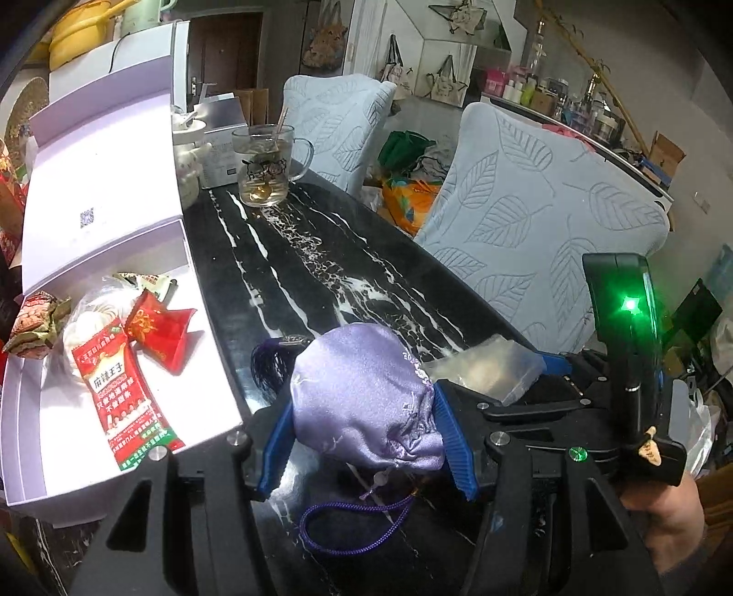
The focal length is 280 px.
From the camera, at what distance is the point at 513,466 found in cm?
6.1

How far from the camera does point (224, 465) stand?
62mm

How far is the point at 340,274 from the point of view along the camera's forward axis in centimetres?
28.0

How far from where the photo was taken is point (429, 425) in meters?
0.102

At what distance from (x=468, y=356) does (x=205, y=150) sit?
412 mm

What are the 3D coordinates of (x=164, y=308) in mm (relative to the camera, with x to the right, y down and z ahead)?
(-158, -1, 181)

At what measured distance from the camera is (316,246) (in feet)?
1.009

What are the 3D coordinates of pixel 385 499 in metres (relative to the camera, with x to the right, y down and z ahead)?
(0.013, 0.115, 0.144)

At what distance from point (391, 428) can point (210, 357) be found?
16.1 cm

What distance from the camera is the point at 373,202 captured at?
5.111 ft

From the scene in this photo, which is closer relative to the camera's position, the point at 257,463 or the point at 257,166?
the point at 257,463

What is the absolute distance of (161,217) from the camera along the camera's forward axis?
0.688 feet

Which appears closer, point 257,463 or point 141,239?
point 257,463

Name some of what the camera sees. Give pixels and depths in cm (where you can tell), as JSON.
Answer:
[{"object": "dark purple tassel", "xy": [270, 362], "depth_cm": 13.6}, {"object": "open lavender gift box", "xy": [216, 367]}, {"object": "lilac satin drawstring pouch", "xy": [367, 394], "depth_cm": 10.0}]

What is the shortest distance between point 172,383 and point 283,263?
0.535ft

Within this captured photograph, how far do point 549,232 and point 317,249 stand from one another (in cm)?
38.8

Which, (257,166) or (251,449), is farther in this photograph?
(257,166)

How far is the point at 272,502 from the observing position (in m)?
0.132
